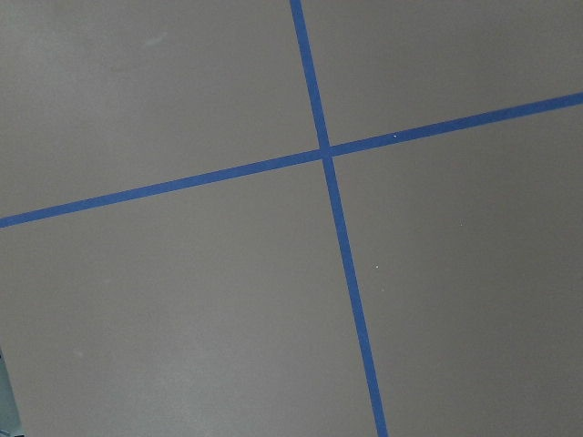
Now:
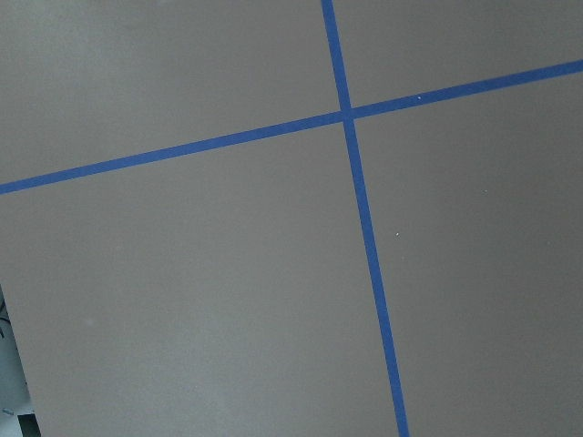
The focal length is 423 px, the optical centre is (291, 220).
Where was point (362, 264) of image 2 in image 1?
[343, 296]
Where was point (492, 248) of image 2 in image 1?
[468, 279]
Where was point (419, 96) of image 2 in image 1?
[395, 135]
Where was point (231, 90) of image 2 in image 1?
[214, 129]
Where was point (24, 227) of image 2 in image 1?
[15, 261]
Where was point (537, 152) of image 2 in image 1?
[509, 187]
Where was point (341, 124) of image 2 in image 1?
[320, 161]
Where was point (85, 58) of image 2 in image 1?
[73, 99]
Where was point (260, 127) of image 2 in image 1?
[242, 165]
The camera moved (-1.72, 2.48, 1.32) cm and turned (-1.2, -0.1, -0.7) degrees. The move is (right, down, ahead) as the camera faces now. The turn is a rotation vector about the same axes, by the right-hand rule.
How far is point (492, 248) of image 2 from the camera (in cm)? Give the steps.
In image 1: (468, 279)
Lens distortion: small
Corrected for the turn = (468, 279) rotated by (1.2, 0.1, 0.7) degrees = (468, 272)
Disparity in x = 468 - 492 = -24 px
Pixels from centre = 468 - 291 = 177 px
Depth = (focal length * move right - pixels from centre * move ahead) / disparity = (423 * (-1.72) - 177 * 1.32) / (-24) = (-727.56 - 233.64) / (-24) = -961.2 / (-24) = 40.1 cm
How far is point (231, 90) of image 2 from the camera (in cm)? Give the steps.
In image 1: (214, 129)
Lens distortion: small
Corrected for the turn = (214, 129) rotated by (1.2, 0.1, 0.7) degrees = (216, 119)
Disparity in y = 119 - 90 = 29 px
Pixels from centre = 119 - 220 = -101 px
Depth = (focal length * move down - pixels from centre * move ahead) / disparity = (423 * 2.48 - (-101) * 1.32) / 29 = (1049.04 - (-133.32)) / 29 = 1182.36 / 29 = 40.8 cm
